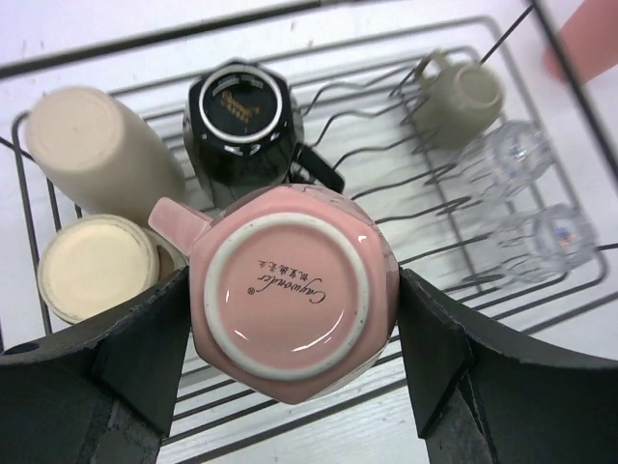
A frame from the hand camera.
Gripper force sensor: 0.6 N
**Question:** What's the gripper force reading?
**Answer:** 0.6 N

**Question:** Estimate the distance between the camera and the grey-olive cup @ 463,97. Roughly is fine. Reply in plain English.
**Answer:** About 30 cm.

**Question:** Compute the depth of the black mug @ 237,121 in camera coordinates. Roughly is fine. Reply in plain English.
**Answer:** The depth is 21 cm.

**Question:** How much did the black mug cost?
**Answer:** I can't tell the black mug's price from a photo.

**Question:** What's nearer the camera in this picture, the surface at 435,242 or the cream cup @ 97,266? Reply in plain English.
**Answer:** Should be the cream cup @ 97,266.

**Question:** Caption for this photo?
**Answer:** Gripper holding a mug over a dish rack

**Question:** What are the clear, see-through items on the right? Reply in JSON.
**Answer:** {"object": "drinking glasses"}

